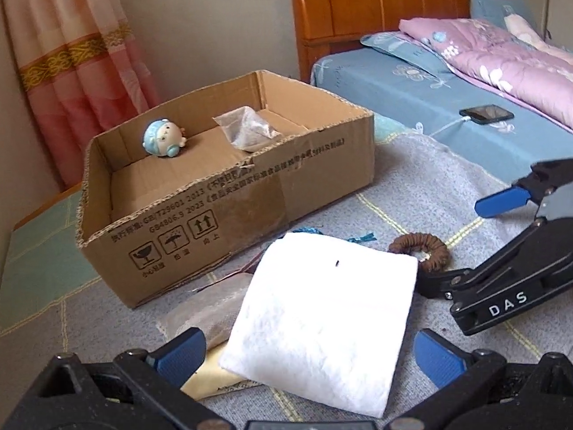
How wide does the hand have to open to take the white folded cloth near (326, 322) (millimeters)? Approx. 95mm
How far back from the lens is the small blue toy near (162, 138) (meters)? Approx. 0.348m
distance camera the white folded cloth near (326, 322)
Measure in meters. Approx. 0.185m
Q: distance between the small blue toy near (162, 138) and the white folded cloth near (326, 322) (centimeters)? Approx. 30.4cm
